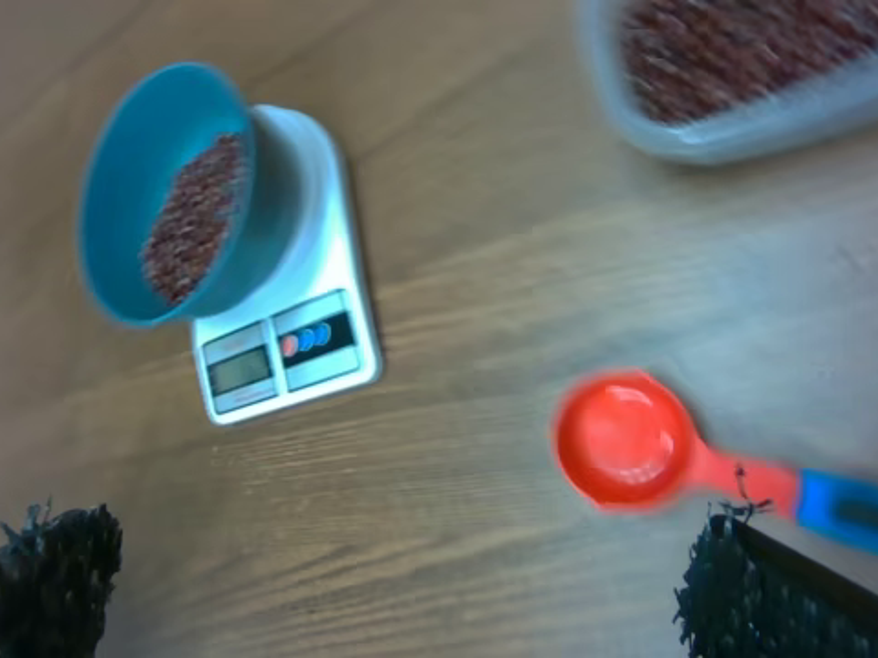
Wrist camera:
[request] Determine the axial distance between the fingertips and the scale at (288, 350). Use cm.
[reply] 29.2 cm
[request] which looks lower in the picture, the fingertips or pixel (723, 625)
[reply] pixel (723, 625)
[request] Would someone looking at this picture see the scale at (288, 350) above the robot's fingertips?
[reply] yes
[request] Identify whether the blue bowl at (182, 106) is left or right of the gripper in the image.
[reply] left
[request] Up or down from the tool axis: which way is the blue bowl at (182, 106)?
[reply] up
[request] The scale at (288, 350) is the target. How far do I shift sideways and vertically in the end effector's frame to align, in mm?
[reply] left: 86 mm, then down: 113 mm
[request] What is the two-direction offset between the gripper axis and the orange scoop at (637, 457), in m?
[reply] right: 0.107 m, then down: 0.103 m
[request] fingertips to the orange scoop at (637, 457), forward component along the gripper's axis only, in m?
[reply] 0.160 m
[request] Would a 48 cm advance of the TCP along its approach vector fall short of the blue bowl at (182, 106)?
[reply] no
